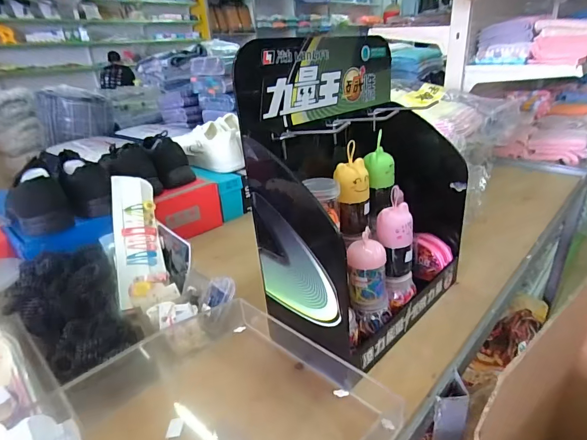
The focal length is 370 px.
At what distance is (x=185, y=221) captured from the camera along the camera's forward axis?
845 mm

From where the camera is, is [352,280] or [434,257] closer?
[352,280]

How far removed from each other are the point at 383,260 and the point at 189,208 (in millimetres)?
514

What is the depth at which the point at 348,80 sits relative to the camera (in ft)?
1.72

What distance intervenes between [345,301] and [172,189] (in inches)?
24.20

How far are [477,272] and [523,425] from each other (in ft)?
1.07

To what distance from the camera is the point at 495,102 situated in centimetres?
101.3

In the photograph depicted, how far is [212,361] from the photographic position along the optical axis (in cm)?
52.6

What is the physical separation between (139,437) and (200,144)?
72.9cm

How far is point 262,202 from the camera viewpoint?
440 mm

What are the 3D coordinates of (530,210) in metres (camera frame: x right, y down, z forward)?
(0.590, -0.023, 0.858)

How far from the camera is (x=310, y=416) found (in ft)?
1.44

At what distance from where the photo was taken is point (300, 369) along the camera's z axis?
49.6cm

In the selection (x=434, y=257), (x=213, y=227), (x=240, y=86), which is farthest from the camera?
(x=213, y=227)

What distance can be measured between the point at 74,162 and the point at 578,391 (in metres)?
1.02

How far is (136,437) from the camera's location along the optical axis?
41.0 centimetres

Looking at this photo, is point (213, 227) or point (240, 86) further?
point (213, 227)

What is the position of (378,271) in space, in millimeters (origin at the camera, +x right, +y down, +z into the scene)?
(117, 71, 491)

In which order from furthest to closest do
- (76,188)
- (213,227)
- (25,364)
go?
(213,227) > (76,188) > (25,364)

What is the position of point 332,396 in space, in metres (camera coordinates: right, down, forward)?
(0.048, 0.219, 0.450)

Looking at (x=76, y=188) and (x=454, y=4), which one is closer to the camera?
(x=76, y=188)

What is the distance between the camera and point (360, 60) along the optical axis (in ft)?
1.75

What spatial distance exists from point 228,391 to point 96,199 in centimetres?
44.5
